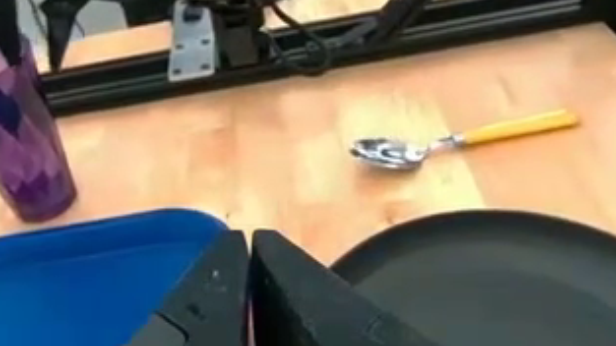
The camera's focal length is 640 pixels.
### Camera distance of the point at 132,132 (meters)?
0.64

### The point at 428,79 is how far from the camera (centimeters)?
65

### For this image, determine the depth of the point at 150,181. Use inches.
23

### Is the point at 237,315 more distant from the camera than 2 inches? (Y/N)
Y.

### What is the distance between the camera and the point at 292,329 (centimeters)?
8

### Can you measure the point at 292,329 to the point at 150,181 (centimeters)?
52

